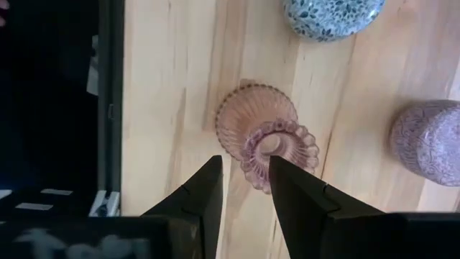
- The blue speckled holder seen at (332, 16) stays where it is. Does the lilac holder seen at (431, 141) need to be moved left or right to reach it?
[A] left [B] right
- A
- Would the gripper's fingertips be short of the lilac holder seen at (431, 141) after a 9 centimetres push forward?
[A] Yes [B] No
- B
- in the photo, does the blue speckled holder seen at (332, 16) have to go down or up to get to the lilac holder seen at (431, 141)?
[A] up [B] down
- B
